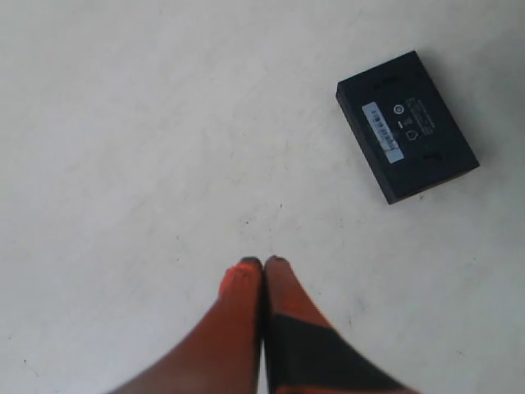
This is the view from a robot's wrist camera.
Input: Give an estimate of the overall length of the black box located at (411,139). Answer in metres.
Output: 0.080
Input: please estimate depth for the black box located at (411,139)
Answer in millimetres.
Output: 238
